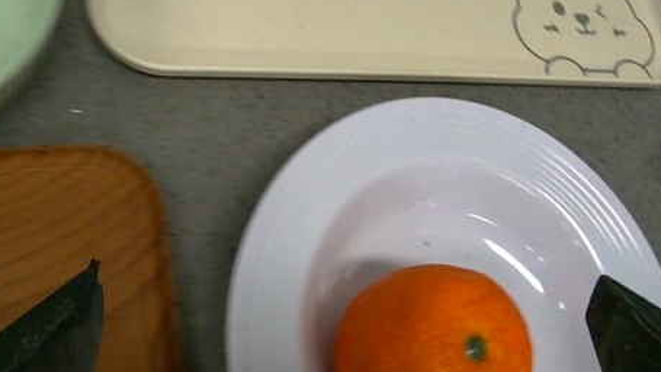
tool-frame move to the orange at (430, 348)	Right 4 cm, down 8 cm, forward 7 cm
